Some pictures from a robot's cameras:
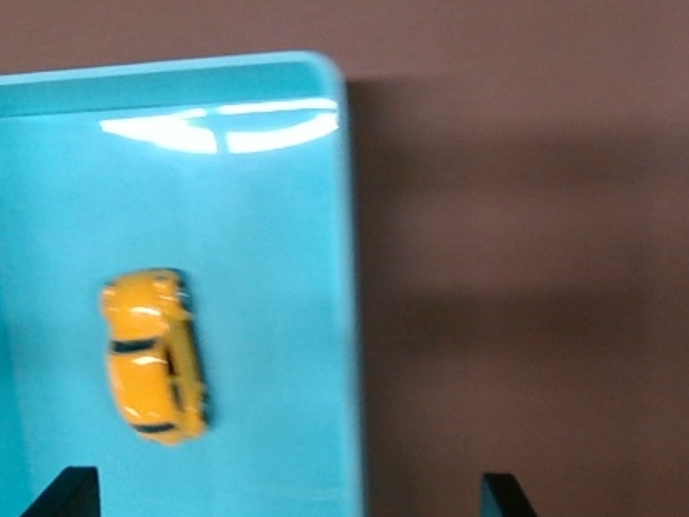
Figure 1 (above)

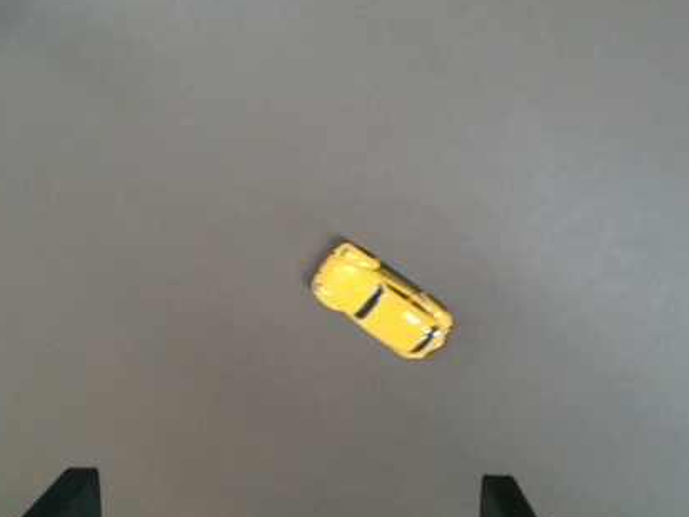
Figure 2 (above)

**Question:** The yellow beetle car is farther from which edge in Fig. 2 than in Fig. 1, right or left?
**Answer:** Left

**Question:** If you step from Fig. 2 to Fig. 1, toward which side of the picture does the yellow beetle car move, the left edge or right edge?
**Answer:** Left edge

